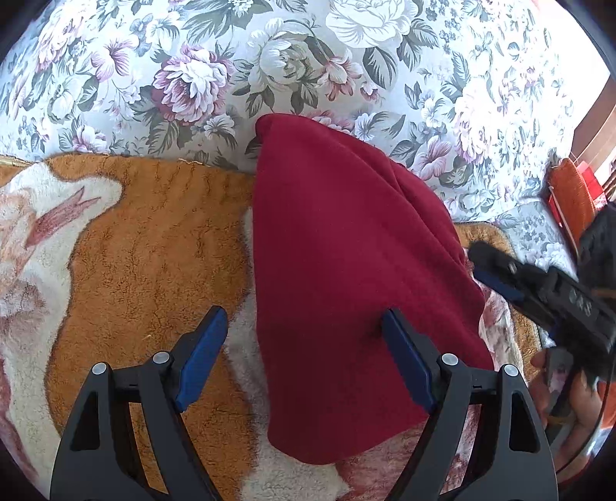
> how much farther is the floral bedspread located at (x=293, y=66) compared to the folded dark red garment located at (x=347, y=270)
In inches, please.
My estimate is 2.0 inches.
> Tell me how far into the scene pixel (x=418, y=410) sits, measured from the camera. In inches, please.
Estimated at 4.0 inches.
> Roughly how far is the floral bedspread located at (x=293, y=66) from pixel (x=363, y=184) in the actual scene, in inches?
About 5.7 inches, straight-line.
> What's the range from the camera to pixel (x=499, y=336), in inches?
9.5 inches.
> Looking at this photo, is pixel (x=329, y=278) or pixel (x=427, y=347) farther from where the picture was taken?
I'd go with pixel (x=329, y=278).
> Could you tell me how far apart pixel (x=499, y=336) and the folded dark red garment located at (x=347, y=270) really are, in inches?
About 11.9 inches, straight-line.
> Which sits in front relative to the camera, pixel (x=378, y=99) or pixel (x=306, y=64)?
Pretty sure it's pixel (x=306, y=64).
> Taking 13 inches as the threshold, is pixel (x=363, y=184) beyond it from the camera? (yes/no)
No.
